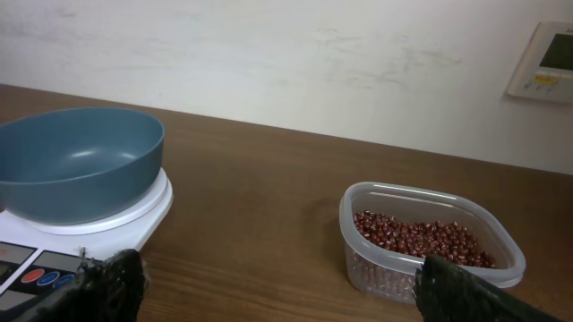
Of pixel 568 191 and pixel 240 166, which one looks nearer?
pixel 240 166

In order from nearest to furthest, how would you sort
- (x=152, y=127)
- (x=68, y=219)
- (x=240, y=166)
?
(x=68, y=219) < (x=152, y=127) < (x=240, y=166)

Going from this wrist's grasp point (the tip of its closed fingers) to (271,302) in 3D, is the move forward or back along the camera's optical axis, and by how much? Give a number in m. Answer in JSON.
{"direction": "forward", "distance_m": 0.176}

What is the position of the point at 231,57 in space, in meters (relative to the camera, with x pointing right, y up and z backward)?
(-0.105, 0.205, -0.578)

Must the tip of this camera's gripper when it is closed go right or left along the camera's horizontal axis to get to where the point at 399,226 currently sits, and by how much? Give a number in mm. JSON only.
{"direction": "right", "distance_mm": 129}

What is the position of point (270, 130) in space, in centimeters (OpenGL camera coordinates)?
(-2.8, 6.5, -62.0)

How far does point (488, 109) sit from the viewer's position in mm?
555

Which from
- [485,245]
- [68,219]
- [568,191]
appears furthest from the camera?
[568,191]

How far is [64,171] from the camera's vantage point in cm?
34.2

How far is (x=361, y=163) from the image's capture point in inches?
21.06

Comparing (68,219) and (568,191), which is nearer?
(68,219)

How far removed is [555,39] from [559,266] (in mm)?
366

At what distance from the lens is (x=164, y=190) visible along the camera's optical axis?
0.340m

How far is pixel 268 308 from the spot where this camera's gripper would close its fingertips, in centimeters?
19.9

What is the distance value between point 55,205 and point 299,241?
0.791 feet

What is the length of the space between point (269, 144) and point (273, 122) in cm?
9.1

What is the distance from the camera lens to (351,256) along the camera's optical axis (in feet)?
0.935

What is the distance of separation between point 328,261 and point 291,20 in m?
0.426

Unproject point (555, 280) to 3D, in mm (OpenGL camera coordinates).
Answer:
(315, -139, -335)

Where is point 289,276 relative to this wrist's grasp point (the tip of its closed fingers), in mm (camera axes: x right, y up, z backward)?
(6, -85, -203)

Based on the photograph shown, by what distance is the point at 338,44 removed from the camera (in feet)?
1.766

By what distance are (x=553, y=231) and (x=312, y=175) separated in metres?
0.358

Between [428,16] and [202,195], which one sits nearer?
[202,195]

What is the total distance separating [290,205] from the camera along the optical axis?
404 mm

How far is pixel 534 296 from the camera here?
12.23 inches

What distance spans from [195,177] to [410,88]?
42.8 centimetres

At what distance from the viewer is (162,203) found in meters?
0.336
